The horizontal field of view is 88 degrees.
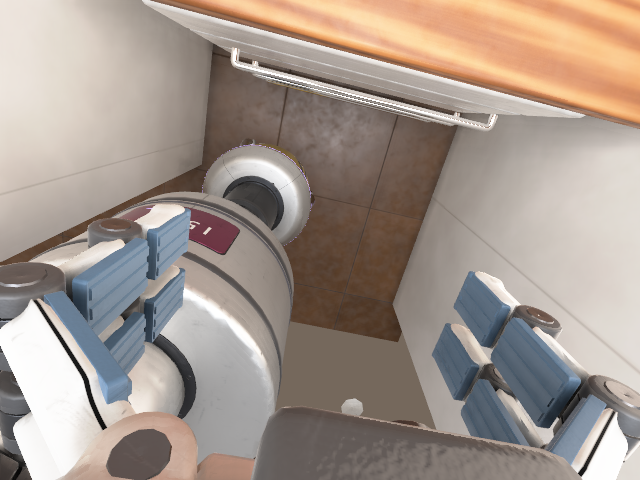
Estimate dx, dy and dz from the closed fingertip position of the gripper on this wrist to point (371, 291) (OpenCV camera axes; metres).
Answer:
(0.254, 0.233, 1.482)

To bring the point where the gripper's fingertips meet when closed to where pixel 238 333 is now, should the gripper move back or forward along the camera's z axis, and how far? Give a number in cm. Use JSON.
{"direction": "forward", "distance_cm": 17.9}

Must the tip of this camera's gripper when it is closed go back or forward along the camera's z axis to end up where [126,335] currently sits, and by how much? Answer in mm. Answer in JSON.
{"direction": "back", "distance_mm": 45}

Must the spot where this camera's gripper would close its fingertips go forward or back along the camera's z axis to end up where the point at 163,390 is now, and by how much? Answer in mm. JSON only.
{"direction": "forward", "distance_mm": 161}

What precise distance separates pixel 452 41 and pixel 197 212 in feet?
1.35

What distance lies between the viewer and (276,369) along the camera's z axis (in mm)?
381

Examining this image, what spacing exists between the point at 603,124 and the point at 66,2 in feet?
3.29

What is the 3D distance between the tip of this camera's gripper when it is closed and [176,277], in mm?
62

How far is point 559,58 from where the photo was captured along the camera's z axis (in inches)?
17.48

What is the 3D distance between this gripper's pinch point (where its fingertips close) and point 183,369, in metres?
0.27

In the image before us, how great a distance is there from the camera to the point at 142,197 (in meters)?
1.46

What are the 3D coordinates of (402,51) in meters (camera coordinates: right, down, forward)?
(0.111, -0.253, 0.442)

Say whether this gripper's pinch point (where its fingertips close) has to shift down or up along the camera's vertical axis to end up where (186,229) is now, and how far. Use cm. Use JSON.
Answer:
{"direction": "up", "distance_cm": 2.6}

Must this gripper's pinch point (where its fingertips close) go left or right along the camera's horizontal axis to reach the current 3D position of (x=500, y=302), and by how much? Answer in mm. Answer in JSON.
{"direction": "right", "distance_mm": 65}

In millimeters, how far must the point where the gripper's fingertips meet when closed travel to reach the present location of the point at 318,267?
1439

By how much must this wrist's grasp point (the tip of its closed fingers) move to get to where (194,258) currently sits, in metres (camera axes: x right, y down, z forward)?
(-0.134, -0.002, 0.202)

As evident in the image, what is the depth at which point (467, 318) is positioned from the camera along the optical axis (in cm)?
13.7

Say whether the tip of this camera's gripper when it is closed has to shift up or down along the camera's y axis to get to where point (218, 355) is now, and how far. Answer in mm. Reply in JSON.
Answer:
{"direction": "down", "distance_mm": 97}

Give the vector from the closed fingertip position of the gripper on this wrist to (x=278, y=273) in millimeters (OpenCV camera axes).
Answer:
(-63, 29, 344)

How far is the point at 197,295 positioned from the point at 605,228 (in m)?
0.70
